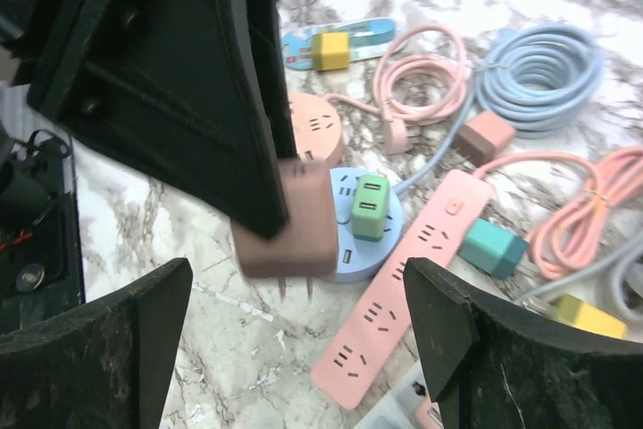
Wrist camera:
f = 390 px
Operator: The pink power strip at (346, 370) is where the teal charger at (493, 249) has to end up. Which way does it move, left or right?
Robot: Left
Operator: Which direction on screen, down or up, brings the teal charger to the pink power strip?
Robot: Down
